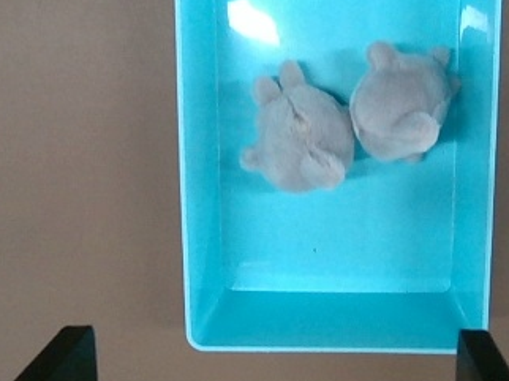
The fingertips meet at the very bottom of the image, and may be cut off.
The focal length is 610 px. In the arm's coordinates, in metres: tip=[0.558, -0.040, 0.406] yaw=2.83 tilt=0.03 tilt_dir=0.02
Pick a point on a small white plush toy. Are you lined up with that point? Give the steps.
Small white plush toy: at (304, 149)
Spot straight below the gripper: (314, 171)
Gap right in the image ~ -0.007 m
Gap up in the image ~ 0.017 m
Image right, in the arm's axes = (cos(yaw), sin(yaw)) = (cos(2.83), sin(2.83)) = (-0.952, 0.307)
Image up, in the arm's axes = (-sin(yaw), cos(yaw)) = (-0.307, -0.952)
Move = gap right * image right + gap up * image up = -0.007 * (-0.952, 0.307) + 0.017 * (-0.307, -0.952) = (0.001, -0.018) m
New position = tip + move = (0.558, -0.040) + (0.001, -0.018) = (0.559, -0.058) m
Length of the move = sqrt(0.001**2 + (-0.018)**2) = 0.018 m
Lined up (within 0.02 m)? 0.018 < 0.02, so yes
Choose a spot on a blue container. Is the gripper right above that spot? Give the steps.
Blue container: at (370, 264)
Spot straight below the gripper: (314, 171)
Gap right in the image ~ 0.050 m
Gap up in the image ~ -0.106 m
Image right, in the arm's axes = (cos(yaw), sin(yaw)) = (cos(2.83), sin(2.83)) = (-0.952, 0.307)
Image up, in the arm's axes = (-sin(yaw), cos(yaw)) = (-0.307, -0.952)
Move = gap right * image right + gap up * image up = 0.050 * (-0.952, 0.307) + (-0.106) * (-0.307, -0.952) = (-0.015, 0.116) m
New position = tip + move = (0.558, -0.040) + (-0.015, 0.116) = (0.543, 0.076) m
Length of the move = sqrt((-0.015)**2 + 0.116**2) = 0.117 m
Lined up (within 0.02 m)? 0.117 >= 0.02, so no
